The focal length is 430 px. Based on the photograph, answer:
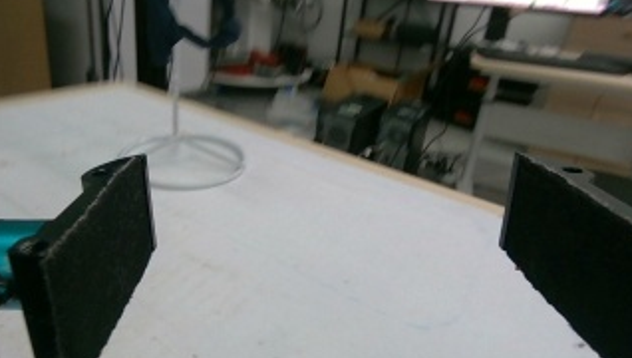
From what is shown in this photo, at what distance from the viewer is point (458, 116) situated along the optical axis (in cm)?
292.7

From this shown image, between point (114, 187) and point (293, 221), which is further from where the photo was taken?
point (293, 221)

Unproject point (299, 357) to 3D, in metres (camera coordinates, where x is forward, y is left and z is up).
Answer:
(0.251, 0.010, -0.102)

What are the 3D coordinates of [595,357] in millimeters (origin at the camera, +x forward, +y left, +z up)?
(285, -172, -110)

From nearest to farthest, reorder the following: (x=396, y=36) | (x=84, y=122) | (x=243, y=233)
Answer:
(x=243, y=233), (x=84, y=122), (x=396, y=36)

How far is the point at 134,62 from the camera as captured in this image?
1.502m

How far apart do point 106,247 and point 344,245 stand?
0.293 m

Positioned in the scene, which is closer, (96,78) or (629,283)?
(629,283)

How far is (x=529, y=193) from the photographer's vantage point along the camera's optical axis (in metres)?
0.093

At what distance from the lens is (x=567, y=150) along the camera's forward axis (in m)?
1.808

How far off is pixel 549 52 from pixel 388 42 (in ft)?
6.006

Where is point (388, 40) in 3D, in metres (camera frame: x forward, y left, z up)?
(3.145, -0.520, 1.006)

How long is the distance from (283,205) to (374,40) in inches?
120.45

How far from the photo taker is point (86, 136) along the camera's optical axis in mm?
493

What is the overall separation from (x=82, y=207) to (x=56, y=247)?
0.037 feet

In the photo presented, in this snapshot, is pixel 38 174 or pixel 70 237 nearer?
pixel 70 237

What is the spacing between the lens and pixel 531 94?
247.7cm

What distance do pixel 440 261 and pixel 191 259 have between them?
19.5 cm

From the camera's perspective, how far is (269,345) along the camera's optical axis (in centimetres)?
25.6

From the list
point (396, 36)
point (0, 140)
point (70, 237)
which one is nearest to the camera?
point (70, 237)

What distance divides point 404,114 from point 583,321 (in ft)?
6.017

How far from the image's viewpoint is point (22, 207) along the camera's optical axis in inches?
13.54

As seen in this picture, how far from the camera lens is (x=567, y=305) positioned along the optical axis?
0.275 ft
